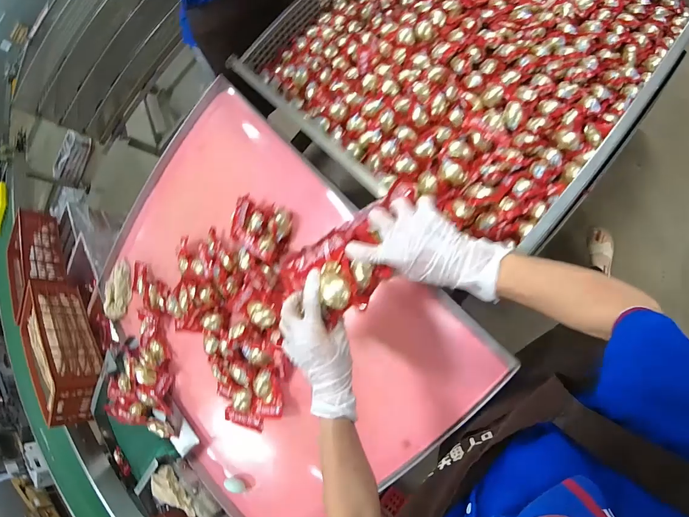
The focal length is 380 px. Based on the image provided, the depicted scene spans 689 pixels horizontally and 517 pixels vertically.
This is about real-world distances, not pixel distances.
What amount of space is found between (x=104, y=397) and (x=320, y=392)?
1015 mm

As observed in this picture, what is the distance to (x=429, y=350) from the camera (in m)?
0.632

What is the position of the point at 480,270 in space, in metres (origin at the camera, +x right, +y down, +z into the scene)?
(0.149, 0.014, 0.394)

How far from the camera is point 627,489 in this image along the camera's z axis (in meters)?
0.144

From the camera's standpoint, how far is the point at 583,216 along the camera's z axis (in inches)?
45.62

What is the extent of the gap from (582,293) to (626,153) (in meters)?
1.234

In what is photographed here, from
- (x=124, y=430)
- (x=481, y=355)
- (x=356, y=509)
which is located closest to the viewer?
(x=356, y=509)

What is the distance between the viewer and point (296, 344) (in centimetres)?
47.7

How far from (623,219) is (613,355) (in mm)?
1167

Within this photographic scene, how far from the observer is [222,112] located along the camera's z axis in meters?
0.945

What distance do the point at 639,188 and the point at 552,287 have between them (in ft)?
3.909

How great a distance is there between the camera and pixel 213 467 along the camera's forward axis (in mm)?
891

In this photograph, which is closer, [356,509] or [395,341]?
[356,509]

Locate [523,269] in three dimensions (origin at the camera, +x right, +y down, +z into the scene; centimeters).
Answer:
(18.8, 1.3, 36.6)

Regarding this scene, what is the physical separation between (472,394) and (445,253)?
0.328m

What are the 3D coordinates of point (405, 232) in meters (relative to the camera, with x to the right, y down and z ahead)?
(0.071, -0.031, 0.432)

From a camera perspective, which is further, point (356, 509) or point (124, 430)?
point (124, 430)

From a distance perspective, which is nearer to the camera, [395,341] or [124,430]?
[395,341]

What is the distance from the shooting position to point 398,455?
0.656 meters

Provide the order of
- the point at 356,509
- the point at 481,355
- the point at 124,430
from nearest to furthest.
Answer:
the point at 356,509 → the point at 481,355 → the point at 124,430

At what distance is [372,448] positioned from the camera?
67.8 cm

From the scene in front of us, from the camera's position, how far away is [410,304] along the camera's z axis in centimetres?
65.7

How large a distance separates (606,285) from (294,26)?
3.132ft
